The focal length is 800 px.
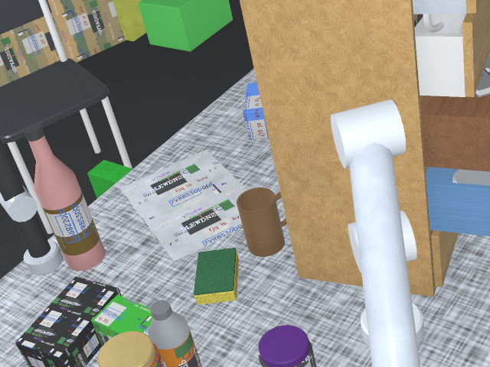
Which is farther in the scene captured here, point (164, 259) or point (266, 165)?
point (266, 165)

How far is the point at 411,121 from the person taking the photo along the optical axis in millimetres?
1094

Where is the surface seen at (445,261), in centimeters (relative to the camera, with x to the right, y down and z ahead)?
(32.3, 12.5, 128.7)

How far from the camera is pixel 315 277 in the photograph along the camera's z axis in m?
1.37

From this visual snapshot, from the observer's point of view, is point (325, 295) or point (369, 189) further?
point (325, 295)

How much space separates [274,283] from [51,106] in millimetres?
1805

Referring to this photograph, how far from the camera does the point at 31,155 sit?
3611mm

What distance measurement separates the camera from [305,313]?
131.3 cm

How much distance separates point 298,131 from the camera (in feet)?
3.88

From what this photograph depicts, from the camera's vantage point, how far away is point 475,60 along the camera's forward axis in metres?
1.03

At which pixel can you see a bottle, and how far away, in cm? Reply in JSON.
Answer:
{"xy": [172, 336], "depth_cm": 118.0}

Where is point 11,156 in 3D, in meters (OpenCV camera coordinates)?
(-1.067, -0.124, 3.642)

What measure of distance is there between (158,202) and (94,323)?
1.326 ft

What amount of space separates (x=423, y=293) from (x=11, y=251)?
213.1 cm

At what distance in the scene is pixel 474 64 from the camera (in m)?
1.03

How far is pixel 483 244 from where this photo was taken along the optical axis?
1360mm

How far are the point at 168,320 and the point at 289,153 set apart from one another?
0.31 meters

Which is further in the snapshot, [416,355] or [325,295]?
[325,295]
